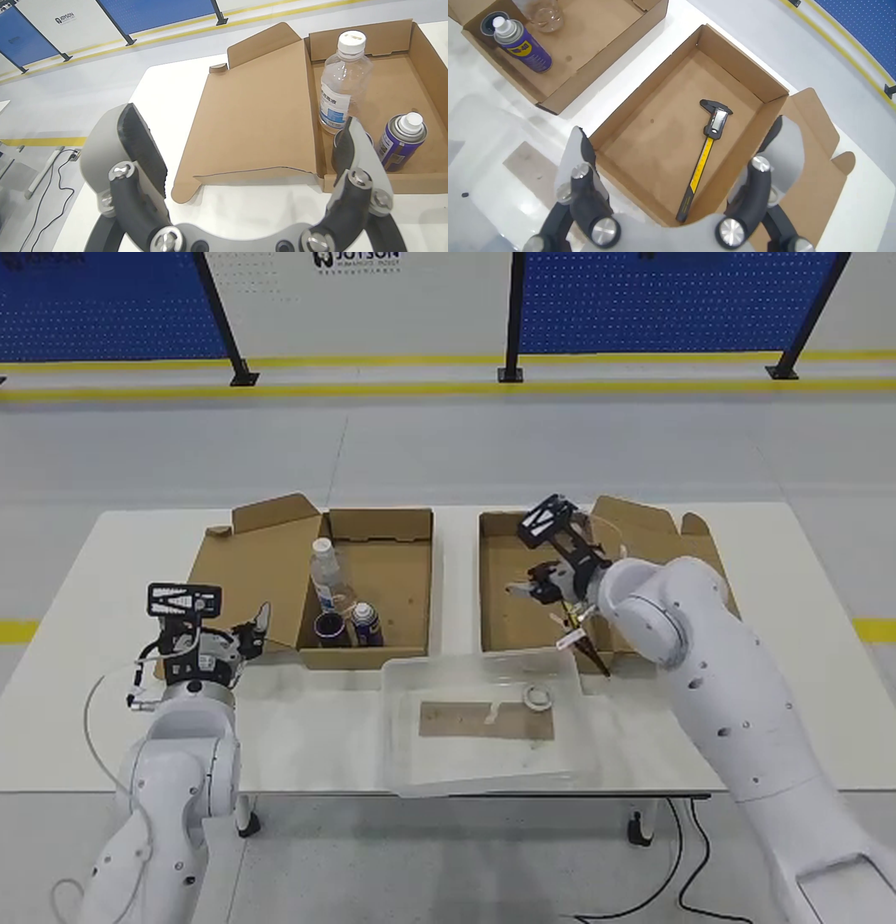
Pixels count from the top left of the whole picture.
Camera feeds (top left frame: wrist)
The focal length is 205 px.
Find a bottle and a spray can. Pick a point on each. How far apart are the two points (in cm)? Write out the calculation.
Bottle: pixel (344, 84), depth ≈ 26.2 cm
Spray can: pixel (400, 141), depth ≈ 23.7 cm
Offset in the image plane ≈ 9.0 cm
Depth offset = 26.2 - 23.7 = 2.5 cm
Straight-line distance = √(offset in the image plane² + depth offset²) = √(9.0² + 2.5²) = 9.3 cm
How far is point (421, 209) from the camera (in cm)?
26.1
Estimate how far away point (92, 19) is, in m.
2.763
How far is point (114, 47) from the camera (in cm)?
292.0
